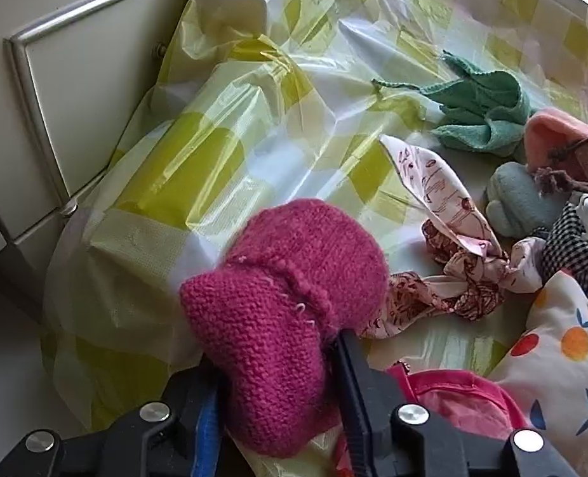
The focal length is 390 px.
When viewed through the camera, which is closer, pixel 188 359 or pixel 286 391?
pixel 286 391

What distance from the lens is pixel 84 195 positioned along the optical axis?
0.211 metres

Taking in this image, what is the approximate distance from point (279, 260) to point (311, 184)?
0.387 ft

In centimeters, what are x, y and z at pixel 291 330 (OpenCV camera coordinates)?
(-0.1, 2.4, 10.1)

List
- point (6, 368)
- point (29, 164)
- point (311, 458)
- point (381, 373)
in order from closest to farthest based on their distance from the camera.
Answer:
point (381, 373), point (311, 458), point (29, 164), point (6, 368)

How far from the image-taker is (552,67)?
431 millimetres

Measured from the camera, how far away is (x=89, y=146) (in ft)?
0.653

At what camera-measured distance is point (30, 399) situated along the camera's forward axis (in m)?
0.214

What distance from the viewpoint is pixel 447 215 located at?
17.8 cm

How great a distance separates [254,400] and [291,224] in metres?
0.054

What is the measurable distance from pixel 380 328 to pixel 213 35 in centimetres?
19.4

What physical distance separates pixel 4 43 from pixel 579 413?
0.286m

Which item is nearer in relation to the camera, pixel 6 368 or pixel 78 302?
pixel 78 302

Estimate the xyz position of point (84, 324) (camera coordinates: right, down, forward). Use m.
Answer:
(-0.078, 0.032, 0.128)

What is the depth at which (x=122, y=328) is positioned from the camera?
4.94 inches

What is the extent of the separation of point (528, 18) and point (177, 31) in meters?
0.495

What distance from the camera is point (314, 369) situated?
0.100m

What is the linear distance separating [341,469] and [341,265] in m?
0.085

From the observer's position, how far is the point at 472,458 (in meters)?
0.067

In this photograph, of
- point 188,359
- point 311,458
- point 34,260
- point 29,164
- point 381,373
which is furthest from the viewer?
point 34,260

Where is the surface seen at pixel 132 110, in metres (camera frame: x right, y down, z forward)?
(-0.100, -0.080, 0.219)

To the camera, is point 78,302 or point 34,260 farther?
point 34,260

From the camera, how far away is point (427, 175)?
0.574ft
